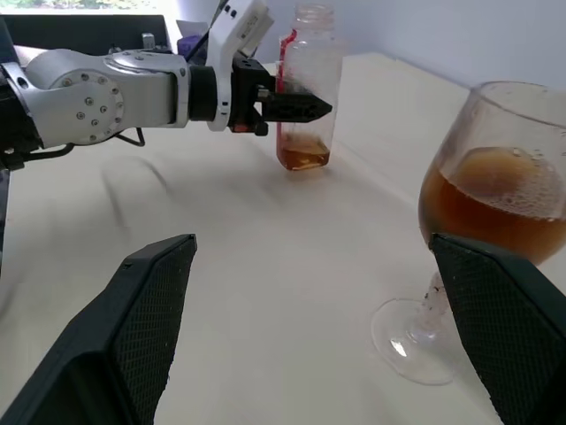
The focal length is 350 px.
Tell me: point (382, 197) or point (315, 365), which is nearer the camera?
point (315, 365)

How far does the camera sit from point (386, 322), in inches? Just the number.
10.1

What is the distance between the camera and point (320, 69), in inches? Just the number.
13.1

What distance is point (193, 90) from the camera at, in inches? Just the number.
12.0

